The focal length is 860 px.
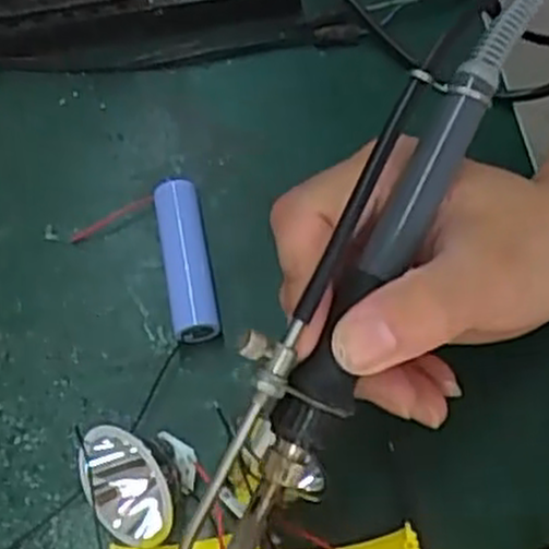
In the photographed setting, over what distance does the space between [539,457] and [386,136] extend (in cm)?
14.5

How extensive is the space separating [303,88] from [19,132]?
0.13m

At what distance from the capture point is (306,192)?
249 mm

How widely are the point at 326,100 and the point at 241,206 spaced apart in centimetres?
6.5

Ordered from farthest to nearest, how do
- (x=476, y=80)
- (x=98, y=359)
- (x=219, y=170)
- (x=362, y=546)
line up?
(x=219, y=170) > (x=98, y=359) > (x=362, y=546) > (x=476, y=80)

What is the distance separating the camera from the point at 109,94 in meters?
0.37

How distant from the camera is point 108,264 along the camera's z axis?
34.6cm

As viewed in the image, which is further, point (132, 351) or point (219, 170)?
point (219, 170)

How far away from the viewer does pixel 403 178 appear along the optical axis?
251 millimetres

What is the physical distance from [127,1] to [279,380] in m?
0.21

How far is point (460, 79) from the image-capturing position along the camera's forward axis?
9.83 inches

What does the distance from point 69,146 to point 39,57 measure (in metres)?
0.04

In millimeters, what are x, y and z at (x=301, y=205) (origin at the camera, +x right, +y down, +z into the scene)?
(8, -20, 248)

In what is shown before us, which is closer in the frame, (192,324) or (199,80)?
(192,324)

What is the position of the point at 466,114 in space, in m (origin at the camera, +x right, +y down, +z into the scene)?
(0.054, -0.045, 0.247)

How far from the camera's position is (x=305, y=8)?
384 millimetres

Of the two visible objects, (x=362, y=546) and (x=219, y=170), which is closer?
(x=362, y=546)

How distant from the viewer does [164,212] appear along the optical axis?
342 mm

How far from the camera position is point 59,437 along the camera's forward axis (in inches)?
12.49

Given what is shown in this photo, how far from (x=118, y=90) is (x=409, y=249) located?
177 mm

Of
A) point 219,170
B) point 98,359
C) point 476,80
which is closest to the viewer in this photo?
point 476,80

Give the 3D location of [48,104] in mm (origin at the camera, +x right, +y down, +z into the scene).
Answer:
(-98, -74, 369)

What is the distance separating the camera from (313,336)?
24.4cm
